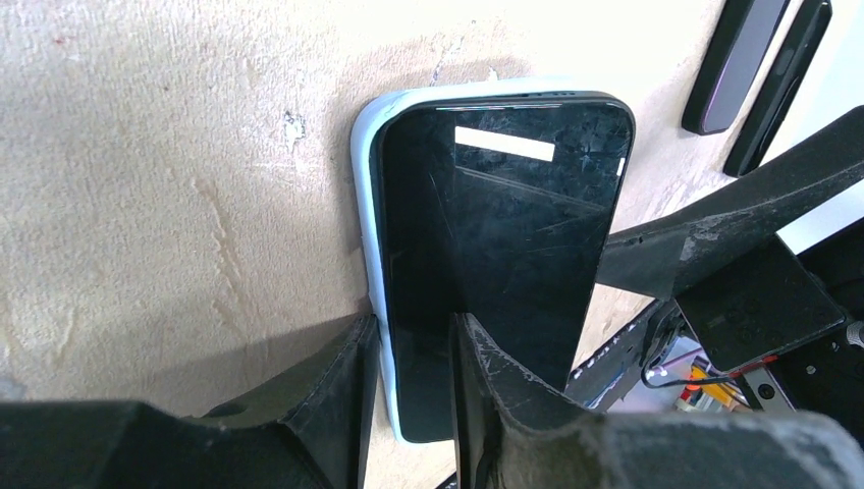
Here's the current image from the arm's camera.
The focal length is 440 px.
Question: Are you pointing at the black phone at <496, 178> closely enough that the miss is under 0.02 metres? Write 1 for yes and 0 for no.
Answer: 0

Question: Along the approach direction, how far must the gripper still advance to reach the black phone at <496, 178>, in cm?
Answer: Something like 1.5 centimetres.

